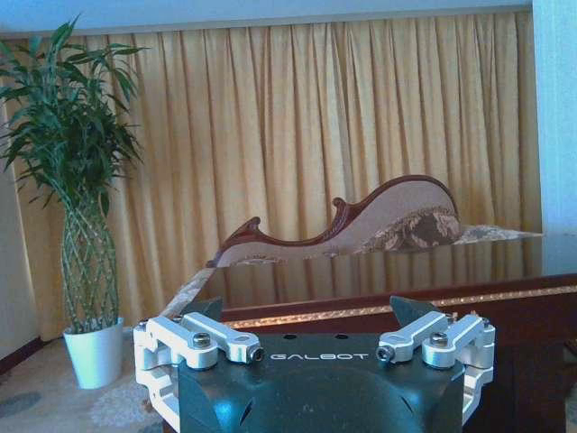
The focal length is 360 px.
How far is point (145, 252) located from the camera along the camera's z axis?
2.772 m

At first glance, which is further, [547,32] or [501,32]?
[501,32]

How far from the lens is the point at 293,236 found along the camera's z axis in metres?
2.863

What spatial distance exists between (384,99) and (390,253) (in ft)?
6.995

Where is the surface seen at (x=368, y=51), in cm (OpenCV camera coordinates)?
(62.8, -136.1, 284.0)

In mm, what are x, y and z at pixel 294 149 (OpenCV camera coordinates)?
(34, -573, 2831)

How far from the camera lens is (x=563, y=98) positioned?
90.83 inches

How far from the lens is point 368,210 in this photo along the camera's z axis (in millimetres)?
2362

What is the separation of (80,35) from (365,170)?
2.404m

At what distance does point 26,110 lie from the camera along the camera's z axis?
192.8 centimetres

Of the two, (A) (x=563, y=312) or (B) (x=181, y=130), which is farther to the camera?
(B) (x=181, y=130)

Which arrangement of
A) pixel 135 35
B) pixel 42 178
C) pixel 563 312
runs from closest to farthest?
pixel 563 312 < pixel 42 178 < pixel 135 35

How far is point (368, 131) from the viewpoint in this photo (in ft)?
9.406

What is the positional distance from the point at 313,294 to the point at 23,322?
2781 mm

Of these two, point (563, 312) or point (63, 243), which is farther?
point (63, 243)

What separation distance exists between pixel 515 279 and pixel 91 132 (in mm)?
2150

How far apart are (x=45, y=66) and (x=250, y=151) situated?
137.4 cm

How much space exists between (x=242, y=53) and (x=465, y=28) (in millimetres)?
1838

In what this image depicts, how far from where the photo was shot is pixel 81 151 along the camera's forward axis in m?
2.002

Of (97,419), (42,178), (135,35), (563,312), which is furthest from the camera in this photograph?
(135,35)

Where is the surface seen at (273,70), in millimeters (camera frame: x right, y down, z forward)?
(-130, -1185, 2790)

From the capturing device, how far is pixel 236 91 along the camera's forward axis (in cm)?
277.7

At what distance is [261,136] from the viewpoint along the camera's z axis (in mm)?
2811
